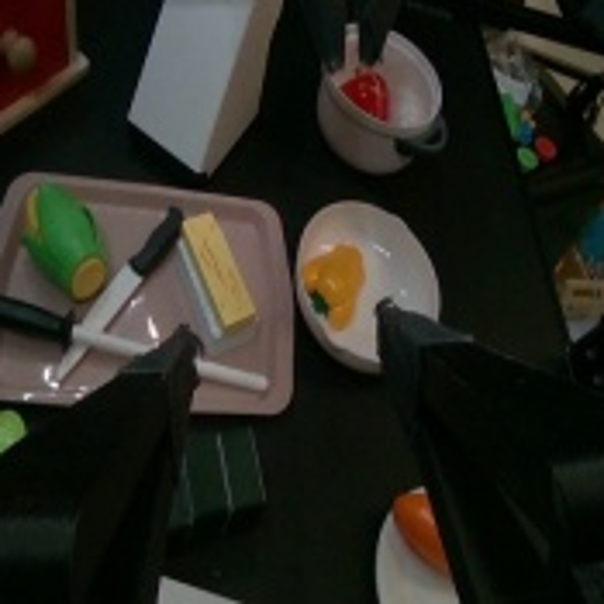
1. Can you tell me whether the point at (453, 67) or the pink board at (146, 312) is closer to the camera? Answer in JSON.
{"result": "pink board at (146, 312)"}
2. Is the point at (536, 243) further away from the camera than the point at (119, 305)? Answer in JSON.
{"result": true}
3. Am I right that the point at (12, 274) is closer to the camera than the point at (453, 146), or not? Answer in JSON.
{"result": true}
